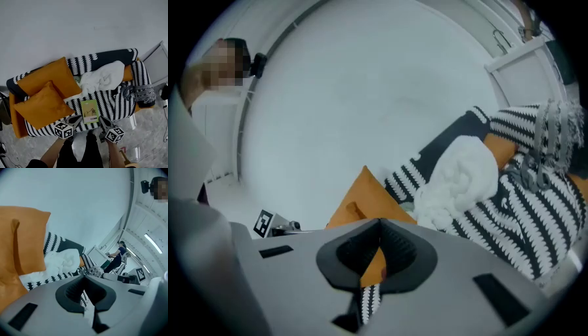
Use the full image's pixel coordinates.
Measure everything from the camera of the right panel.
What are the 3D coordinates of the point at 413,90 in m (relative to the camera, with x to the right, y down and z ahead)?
(0.201, -0.480, 0.494)

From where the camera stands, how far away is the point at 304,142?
65.8 cm

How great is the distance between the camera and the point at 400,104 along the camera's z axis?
528 mm

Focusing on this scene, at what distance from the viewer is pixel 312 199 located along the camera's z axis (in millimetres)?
793

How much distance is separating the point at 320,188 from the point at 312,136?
0.42m

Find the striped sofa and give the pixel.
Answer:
(522, 222)

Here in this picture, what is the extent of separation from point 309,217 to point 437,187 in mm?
1190

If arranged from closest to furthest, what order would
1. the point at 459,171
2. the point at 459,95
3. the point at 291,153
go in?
the point at 459,171 → the point at 459,95 → the point at 291,153

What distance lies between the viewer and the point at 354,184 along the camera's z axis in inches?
22.13

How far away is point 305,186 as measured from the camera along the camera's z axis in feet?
2.52

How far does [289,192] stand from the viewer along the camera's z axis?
0.82 meters

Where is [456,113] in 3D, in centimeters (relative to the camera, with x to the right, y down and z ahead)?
(48.6, -36.3, 49.4)

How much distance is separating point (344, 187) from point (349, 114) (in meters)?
0.52

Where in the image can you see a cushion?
[365, 196]

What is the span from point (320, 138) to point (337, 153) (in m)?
0.18

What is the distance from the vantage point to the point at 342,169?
2.225 feet

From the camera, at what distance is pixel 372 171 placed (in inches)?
25.98

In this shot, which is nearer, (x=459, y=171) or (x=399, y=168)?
(x=459, y=171)

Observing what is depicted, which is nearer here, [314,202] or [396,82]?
[396,82]

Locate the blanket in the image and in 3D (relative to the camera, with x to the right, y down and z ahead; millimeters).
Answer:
[459, 173], at (360, 21, 383)
